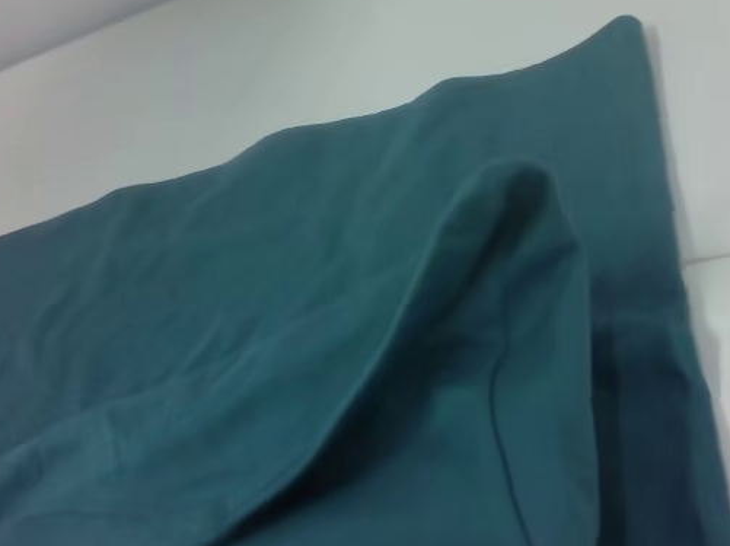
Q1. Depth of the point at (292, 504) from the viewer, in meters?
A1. about 0.322 m

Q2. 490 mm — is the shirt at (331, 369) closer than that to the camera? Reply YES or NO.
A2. YES

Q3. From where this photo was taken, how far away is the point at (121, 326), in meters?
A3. about 0.475 m

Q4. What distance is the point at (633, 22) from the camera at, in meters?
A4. about 0.488 m

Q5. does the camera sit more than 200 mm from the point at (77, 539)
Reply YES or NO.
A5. YES

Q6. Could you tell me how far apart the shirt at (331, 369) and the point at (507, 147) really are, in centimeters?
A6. about 15.6 cm

